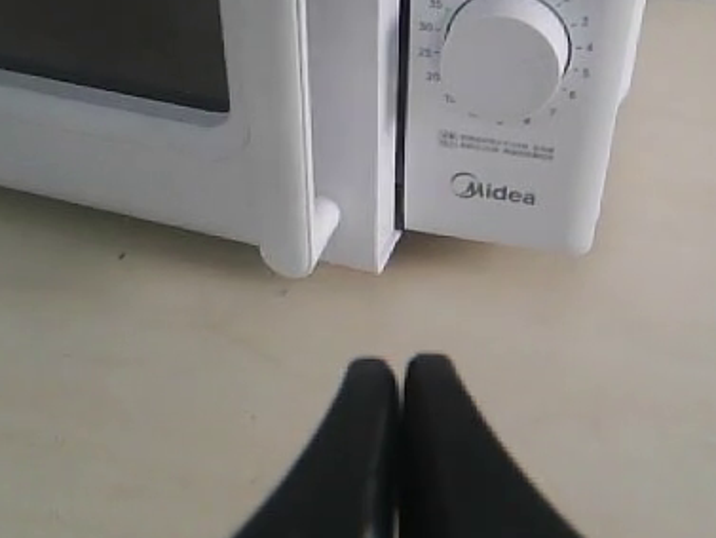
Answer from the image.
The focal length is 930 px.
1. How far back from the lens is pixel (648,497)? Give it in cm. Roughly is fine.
Approximately 32 cm
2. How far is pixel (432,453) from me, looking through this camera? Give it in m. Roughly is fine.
Approximately 0.09 m
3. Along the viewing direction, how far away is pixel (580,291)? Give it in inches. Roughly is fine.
Approximately 16 in
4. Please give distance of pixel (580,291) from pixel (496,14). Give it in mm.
Approximately 140 mm
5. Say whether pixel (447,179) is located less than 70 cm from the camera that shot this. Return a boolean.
True
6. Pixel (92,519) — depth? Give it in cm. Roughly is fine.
Approximately 32 cm
